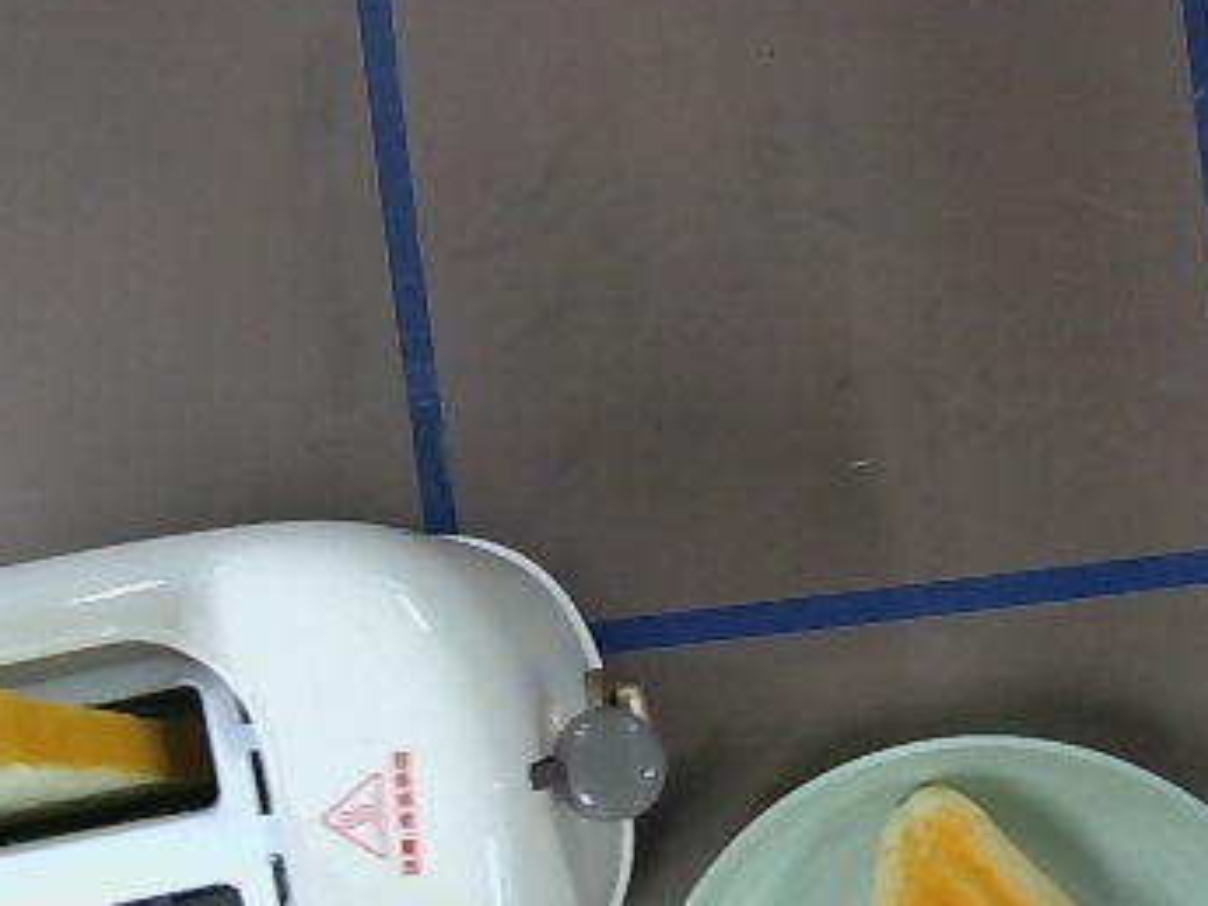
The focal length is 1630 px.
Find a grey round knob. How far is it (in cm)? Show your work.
Location: (611, 760)
Opposite edges: (607, 704), (607, 820)
Apparent size = 820 - 704 = 116 px
True size ≈ 2.4 cm
Depth = focal length × true size / apparent size = 1630 × 2.4 / 116 = 33.7 cm
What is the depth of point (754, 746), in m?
0.484
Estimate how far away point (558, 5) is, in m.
0.480
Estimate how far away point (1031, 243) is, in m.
0.471
